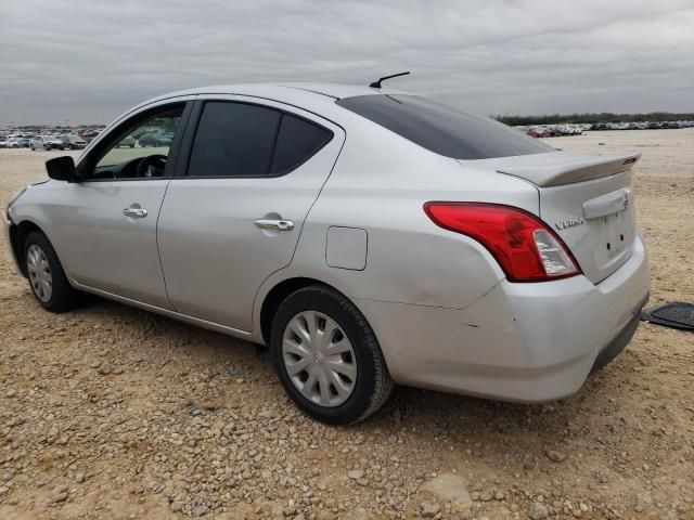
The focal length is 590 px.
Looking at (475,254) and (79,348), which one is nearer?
(475,254)

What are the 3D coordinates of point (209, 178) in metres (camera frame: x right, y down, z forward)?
(-0.76, -0.45, 3.25)

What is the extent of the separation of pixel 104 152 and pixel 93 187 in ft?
0.86

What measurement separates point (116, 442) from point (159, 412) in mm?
312

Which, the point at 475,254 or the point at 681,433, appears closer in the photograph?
the point at 475,254

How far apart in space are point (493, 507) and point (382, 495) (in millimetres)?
448

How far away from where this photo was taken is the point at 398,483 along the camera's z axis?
2.50m

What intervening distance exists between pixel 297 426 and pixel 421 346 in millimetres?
880

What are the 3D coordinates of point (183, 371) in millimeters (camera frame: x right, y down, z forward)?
(-998, 679, 3598)

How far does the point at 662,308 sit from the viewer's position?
14.7 feet

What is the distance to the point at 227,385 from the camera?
3.41 m

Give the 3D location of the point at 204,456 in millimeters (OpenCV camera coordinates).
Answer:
(-656, 905, 2707)

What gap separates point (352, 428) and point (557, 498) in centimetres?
98

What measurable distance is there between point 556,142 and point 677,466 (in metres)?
52.2

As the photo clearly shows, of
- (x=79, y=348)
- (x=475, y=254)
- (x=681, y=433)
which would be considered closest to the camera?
(x=475, y=254)

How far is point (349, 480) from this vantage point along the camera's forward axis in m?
2.53

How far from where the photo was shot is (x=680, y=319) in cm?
421

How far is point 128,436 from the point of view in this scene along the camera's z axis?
9.44 ft

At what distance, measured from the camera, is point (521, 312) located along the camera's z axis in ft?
7.16

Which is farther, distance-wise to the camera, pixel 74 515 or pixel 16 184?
pixel 16 184

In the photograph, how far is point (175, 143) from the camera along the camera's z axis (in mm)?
3506

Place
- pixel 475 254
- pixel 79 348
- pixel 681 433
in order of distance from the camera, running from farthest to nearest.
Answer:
pixel 79 348 > pixel 681 433 > pixel 475 254

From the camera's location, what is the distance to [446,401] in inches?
124
